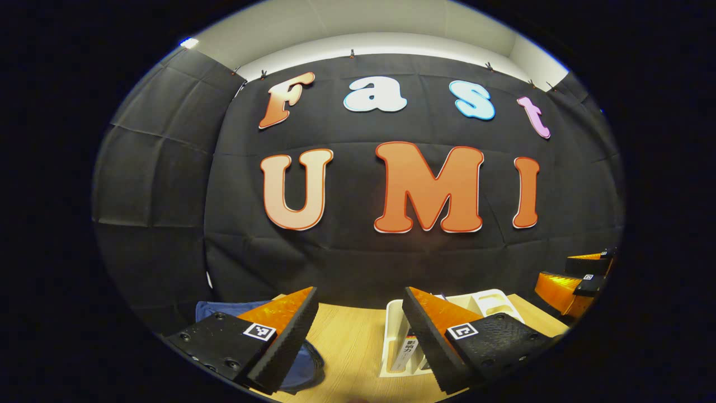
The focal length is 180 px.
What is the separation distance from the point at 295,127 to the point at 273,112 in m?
0.150

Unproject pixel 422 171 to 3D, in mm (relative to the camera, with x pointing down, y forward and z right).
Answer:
(-102, 449, 173)

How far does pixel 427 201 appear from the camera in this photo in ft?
1.474

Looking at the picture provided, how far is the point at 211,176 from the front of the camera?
1.835 feet

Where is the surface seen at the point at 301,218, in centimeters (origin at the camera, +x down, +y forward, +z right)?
(4.4, 52.0, -16.9)

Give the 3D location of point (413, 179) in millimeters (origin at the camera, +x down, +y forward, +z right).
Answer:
(-78, 455, 148)

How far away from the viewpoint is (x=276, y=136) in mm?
542

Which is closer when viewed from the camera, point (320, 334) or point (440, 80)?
point (320, 334)

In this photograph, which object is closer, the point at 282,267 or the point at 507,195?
the point at 507,195

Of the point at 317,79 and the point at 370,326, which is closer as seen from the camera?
the point at 370,326

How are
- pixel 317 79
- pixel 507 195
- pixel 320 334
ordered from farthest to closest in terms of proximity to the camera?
1. pixel 317 79
2. pixel 507 195
3. pixel 320 334

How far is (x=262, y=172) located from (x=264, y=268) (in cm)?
39.6

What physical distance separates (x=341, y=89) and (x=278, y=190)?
44.4 cm

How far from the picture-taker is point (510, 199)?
40.4cm

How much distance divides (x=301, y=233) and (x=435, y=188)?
0.416 meters

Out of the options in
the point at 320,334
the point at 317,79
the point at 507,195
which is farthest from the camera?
the point at 317,79

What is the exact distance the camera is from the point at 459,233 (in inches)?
17.21

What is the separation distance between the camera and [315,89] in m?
0.515

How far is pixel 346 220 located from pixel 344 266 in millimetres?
154

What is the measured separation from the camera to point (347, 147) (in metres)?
0.494

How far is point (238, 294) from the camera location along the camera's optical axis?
1.845 ft

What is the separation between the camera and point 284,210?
1.741ft

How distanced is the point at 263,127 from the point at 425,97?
0.583m
